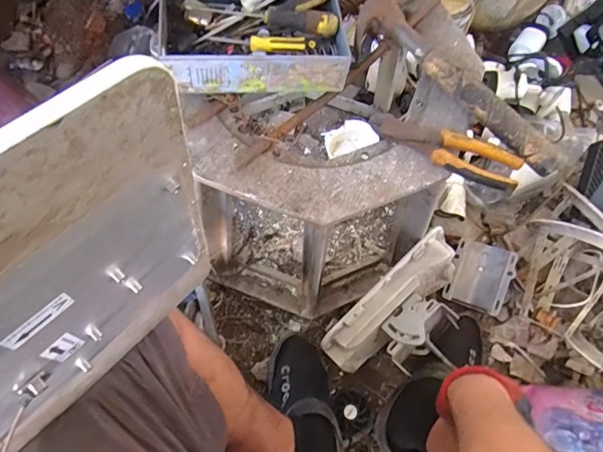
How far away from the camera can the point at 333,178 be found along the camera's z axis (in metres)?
0.468

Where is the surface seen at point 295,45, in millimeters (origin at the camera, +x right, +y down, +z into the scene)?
(-8, -217, 495)

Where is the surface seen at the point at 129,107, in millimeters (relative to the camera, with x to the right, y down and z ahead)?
(-71, -49, 169)

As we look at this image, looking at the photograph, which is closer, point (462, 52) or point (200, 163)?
point (200, 163)

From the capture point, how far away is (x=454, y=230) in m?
0.816

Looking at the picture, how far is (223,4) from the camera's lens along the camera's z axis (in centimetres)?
50.3

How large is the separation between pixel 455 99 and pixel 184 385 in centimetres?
44.6

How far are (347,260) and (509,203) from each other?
34.2cm

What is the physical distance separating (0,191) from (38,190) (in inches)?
0.58

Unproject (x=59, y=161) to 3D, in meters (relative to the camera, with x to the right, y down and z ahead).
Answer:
(-0.094, -0.025, 0.159)

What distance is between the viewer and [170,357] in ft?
1.352

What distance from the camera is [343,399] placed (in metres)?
0.724

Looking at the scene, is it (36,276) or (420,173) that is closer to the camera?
(36,276)

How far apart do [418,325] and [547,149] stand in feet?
1.007

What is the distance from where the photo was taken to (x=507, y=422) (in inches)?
13.73

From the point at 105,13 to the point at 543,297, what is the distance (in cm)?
113.0

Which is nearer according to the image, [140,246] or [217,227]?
[140,246]

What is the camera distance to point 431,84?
51.3cm

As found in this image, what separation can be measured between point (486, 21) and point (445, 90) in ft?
1.914

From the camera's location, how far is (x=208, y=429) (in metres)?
0.433

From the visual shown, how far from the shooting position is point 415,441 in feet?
2.060

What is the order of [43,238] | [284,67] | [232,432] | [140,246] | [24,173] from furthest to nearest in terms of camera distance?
[232,432] → [284,67] → [140,246] → [43,238] → [24,173]

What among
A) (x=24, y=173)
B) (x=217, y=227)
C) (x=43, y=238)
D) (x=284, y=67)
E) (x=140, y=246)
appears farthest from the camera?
(x=217, y=227)
